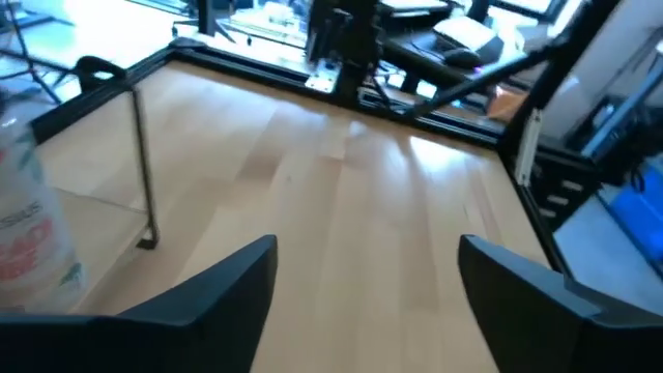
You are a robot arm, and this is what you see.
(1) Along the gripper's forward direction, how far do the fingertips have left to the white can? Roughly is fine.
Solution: roughly 8 centimeters
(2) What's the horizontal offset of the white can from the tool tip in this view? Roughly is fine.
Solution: left by 20 centimeters
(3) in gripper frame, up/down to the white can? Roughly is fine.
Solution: down by 7 centimeters
